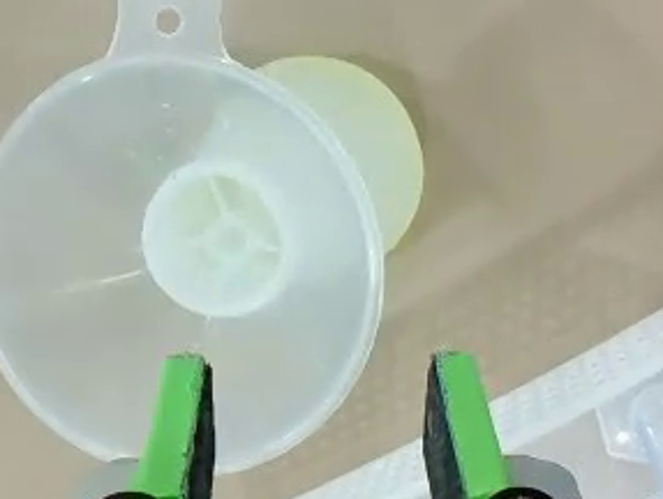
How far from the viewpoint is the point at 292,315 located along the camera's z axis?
225 mm

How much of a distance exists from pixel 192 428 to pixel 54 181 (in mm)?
100

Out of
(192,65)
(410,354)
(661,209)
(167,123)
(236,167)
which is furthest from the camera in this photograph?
(410,354)

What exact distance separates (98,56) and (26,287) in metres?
0.230

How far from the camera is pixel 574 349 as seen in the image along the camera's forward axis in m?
0.401

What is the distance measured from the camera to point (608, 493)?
0.413 metres

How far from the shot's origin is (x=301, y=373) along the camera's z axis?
0.668ft

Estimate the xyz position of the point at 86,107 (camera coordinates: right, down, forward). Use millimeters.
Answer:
(-59, -34, 193)

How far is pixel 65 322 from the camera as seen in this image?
0.211 metres

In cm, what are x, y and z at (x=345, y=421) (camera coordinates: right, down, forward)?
(0.8, 8.9, 42.8)

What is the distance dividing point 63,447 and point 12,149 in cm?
31.3

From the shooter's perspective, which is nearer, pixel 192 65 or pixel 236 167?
pixel 192 65

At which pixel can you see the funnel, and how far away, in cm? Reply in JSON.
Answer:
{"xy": [176, 259], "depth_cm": 24.1}

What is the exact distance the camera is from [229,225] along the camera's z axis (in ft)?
0.777

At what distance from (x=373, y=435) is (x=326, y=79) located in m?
0.182

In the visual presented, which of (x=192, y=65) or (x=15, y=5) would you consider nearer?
(x=192, y=65)

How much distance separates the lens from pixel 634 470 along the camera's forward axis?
0.410m

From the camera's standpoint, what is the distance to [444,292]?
40.4 centimetres
